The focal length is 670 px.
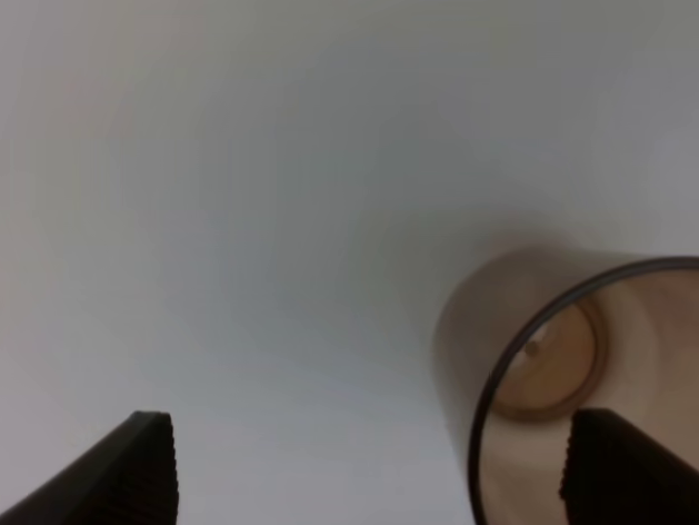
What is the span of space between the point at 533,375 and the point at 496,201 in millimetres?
57

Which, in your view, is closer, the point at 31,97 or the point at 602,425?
the point at 602,425

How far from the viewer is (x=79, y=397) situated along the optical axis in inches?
8.28

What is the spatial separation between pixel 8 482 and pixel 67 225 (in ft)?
0.270

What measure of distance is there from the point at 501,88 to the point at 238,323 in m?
0.109

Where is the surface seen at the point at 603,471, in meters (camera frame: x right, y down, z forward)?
(0.040, 0.033, 0.106)

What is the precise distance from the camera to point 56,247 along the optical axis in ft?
0.681

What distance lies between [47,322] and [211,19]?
4.12 inches

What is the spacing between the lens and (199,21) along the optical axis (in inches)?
8.06

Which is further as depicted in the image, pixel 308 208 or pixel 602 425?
pixel 308 208

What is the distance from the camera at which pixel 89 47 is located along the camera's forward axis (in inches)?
8.06

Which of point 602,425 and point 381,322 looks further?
point 381,322

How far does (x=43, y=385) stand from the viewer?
0.210m

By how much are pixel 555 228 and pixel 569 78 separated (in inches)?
1.80

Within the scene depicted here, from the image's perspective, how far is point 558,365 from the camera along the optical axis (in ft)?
0.710

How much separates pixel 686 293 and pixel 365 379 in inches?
4.07

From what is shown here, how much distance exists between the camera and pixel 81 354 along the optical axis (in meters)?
0.210

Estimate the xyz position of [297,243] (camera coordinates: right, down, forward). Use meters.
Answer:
(-0.016, -0.006, 0.209)

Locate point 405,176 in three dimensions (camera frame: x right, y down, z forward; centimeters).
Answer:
(1.7, -2.7, 20.8)

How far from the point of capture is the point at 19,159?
0.676ft

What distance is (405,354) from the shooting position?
211mm
